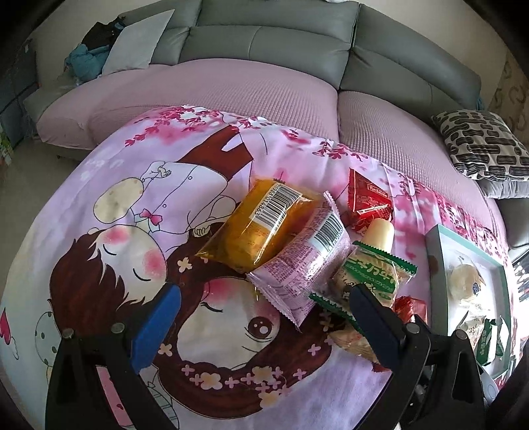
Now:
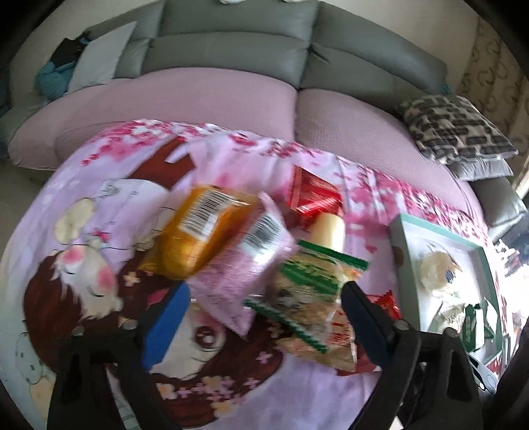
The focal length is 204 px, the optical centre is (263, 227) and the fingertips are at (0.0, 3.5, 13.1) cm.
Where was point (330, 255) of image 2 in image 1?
[386, 257]
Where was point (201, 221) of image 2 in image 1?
[273, 213]
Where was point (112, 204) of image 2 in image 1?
[162, 187]
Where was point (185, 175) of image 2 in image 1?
[242, 165]
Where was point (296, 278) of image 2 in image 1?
[358, 275]
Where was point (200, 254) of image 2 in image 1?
[266, 246]
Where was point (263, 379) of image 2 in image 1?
[310, 371]
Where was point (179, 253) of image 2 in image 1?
[248, 243]
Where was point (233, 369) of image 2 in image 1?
[285, 360]
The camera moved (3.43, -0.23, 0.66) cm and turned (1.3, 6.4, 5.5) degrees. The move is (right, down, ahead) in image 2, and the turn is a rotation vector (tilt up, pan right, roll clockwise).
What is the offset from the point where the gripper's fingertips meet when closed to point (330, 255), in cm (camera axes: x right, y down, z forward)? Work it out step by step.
In image 1: (386, 257)
Lens distortion: too large to triangulate
Depth by eye: about 15.2 cm
Right of the camera: about 5.2 cm
Down from the camera: about 2.1 cm
Offset = (right, down, depth) - fingertips = (5.2, 2.1, 15.2) - (0.0, 3.5, 13.1) = (5.2, -1.4, 2.1) cm
Would closing now pinch that exact spot? no
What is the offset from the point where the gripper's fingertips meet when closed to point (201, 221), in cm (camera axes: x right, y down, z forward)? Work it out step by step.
In image 1: (273, 213)
Lens distortion: small
Corrected for the turn = (273, 213) rotated by (-1.3, -6.4, -5.5) degrees = (249, 218)
Disparity in x = 249 - 201 = 48 px
Pixels from centre = 249 - 263 = -14 px
Depth = (focal length * move right - pixels from centre * move ahead) / disparity = (204 * 3.43 - (-14) * 0.66) / 48 = (699.72 - (-9.24)) / 48 = 708.96 / 48 = 14.8 cm
Right of the camera = (x - centre x) * depth / focal length = (201 - 263) * 14.8 / 204 = -4.5 cm
Down from the camera = (y - centre y) * depth / focal length = (221 - 227) * 14.8 / 204 = -0.4 cm
Offset = (right, down, depth) - fingertips = (-4.5, -0.4, 14.8) - (0.0, 3.5, 13.1) = (-4.5, -3.9, 1.7) cm
Would closing now pinch that exact spot? no
